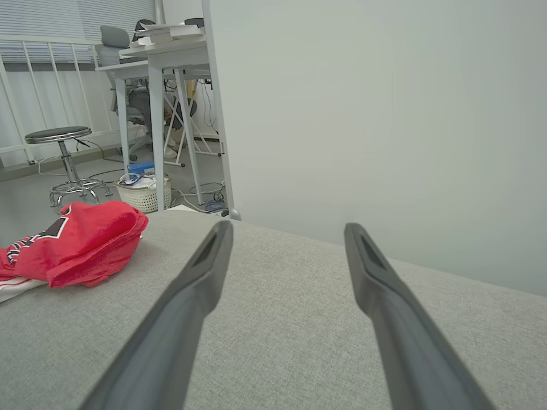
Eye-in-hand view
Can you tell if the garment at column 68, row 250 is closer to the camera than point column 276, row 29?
Yes.

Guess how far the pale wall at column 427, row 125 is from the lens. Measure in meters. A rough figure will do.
I'd estimate 0.51 meters.

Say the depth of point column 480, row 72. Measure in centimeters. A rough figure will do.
44 centimeters or so.

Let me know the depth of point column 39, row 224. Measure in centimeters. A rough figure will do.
The depth is 152 centimeters.

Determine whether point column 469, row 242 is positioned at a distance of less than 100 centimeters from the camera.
Yes.

